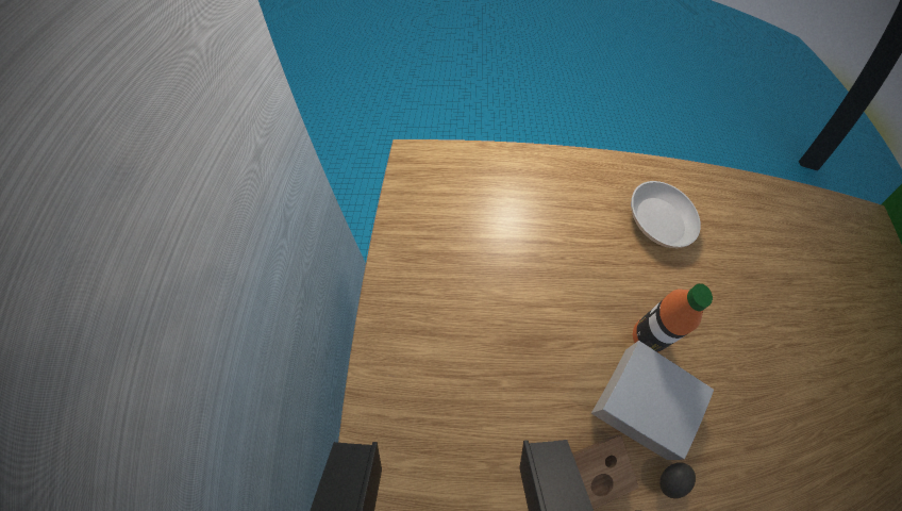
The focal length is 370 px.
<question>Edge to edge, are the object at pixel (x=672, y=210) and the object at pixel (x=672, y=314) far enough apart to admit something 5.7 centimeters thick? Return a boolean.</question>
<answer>True</answer>
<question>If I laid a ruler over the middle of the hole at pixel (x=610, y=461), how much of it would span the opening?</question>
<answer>1.6 centimeters</answer>
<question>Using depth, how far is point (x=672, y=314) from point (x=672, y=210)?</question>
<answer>29.3 centimeters</answer>
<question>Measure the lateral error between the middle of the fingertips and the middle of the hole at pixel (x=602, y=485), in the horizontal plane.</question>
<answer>18.4 centimeters</answer>
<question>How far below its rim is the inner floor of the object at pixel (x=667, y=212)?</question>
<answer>2.5 centimeters</answer>
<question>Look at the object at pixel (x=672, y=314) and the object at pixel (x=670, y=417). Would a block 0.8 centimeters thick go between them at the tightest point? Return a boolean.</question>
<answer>True</answer>
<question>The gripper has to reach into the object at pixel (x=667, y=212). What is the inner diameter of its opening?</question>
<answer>13.4 centimeters</answer>
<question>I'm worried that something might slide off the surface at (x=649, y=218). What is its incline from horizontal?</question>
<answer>0°</answer>
